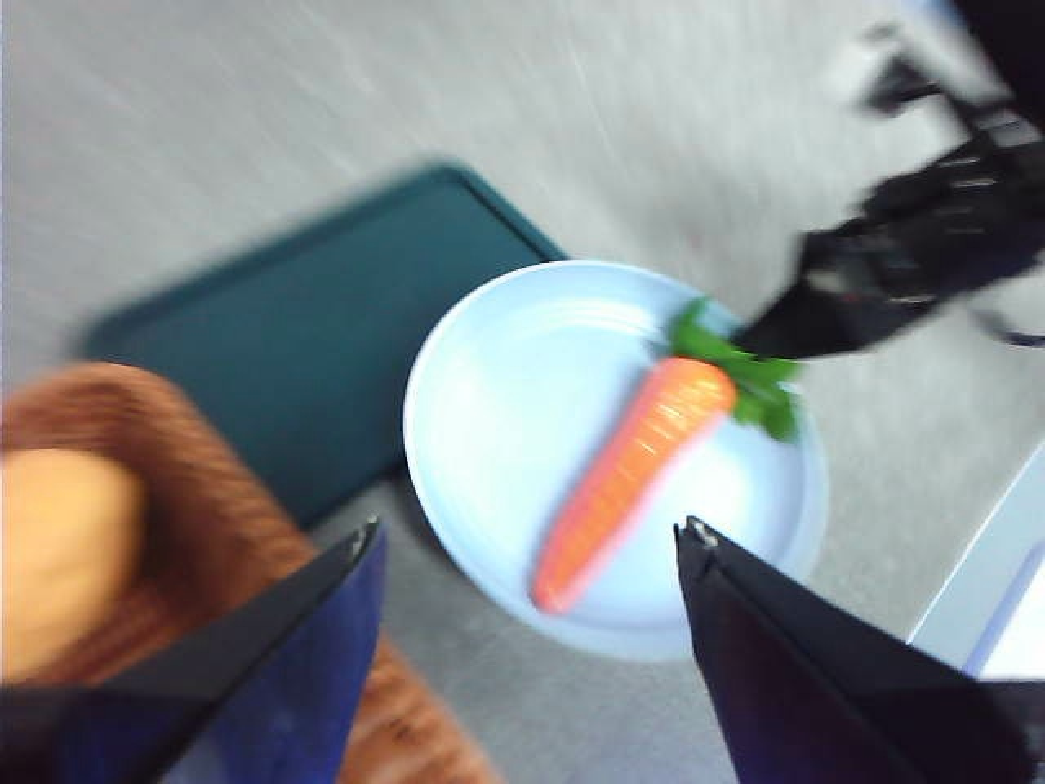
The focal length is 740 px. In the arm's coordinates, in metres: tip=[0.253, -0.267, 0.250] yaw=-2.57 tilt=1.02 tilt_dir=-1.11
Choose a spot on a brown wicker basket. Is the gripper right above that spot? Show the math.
Brown wicker basket: at (222, 539)
Where the gripper would land: (455, 757)
Offset right in the image ≈ -0.100 m
Offset up in the image ≈ 0.081 m
Image right, in the arm's axes = (cos(yaw), sin(yaw)) = (cos(-2.57), sin(-2.57)) = (-0.841, -0.541)
Image up, in the arm's axes = (-sin(yaw), cos(yaw)) = (0.541, -0.841)
Move = offset right · image right + offset up · image up = -0.100 · (-0.841, -0.541) + 0.081 · (0.541, -0.841) = (0.128, -0.014) m
New position = tip + move = (0.253, -0.267) + (0.128, -0.014) = (0.381, -0.281) m
Distance to move = √(0.128² + (-0.014)²) = 0.129 m
Lined up (within 0.02 m)? 0.129 ≥ 0.02, so no
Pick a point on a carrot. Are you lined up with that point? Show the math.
Carrot: at (691, 391)
Where the gripper would land: (455, 757)
Offset right in the image ≈ 0.111 m
Offset up in the image ≈ 0.174 m
Image right, in the arm's axes = (cos(yaw), sin(yaw)) = (cos(-2.57), sin(-2.57)) = (-0.841, -0.541)
Image up, in the arm's axes = (-sin(yaw), cos(yaw)) = (0.541, -0.841)
Move = offset right · image right + offset up · image up = 0.111 · (-0.841, -0.541) + 0.174 · (0.541, -0.841) = (0.001, -0.206) m
New position = tip + move = (0.253, -0.267) + (0.001, -0.206) = (0.254, -0.473) m
Distance to move = √(0.001² + (-0.206)²) = 0.206 m
Lined up (within 0.02 m)? 0.206 ≥ 0.02, so no
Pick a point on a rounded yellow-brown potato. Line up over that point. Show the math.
Rounded yellow-brown potato: at (74, 526)
Where the gripper would land: (455, 757)
Offset right in the image ≈ -0.147 m
Offset up in the image ≈ 0.072 m
Image right, in the arm's axes = (cos(yaw), sin(yaw)) = (cos(-2.57), sin(-2.57)) = (-0.841, -0.541)
Image up, in the arm's axes = (-sin(yaw), cos(yaw)) = (0.541, -0.841)
Move = offset right · image right + offset up · image up = -0.147 · (-0.841, -0.541) + 0.072 · (0.541, -0.841) = (0.163, 0.019) m
New position = tip + move = (0.253, -0.267) + (0.163, 0.019) = (0.416, -0.248) m
Distance to move = √(0.163² + 0.019²) = 0.164 m
Lined up to begin with (within 0.02 m)? 0.164 ≥ 0.02, so no
